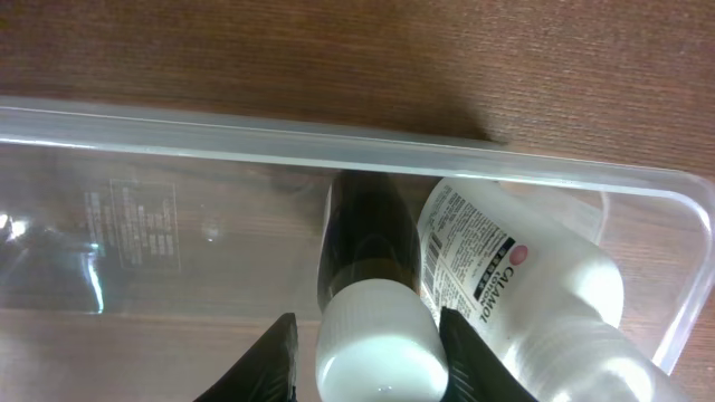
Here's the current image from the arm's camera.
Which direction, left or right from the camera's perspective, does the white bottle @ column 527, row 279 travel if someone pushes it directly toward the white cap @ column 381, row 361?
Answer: left
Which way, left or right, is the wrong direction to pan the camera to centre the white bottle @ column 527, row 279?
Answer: left
